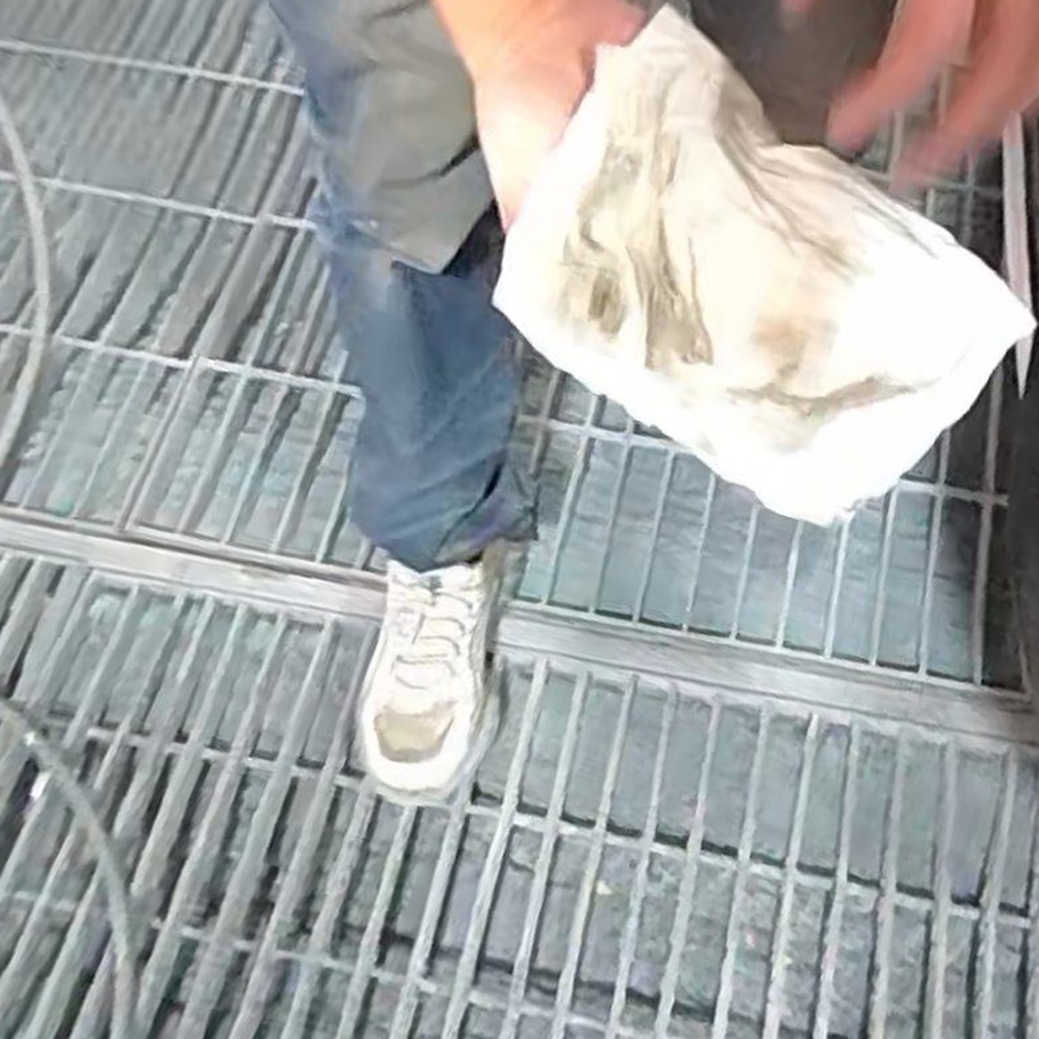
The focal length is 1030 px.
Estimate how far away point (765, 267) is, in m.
0.358
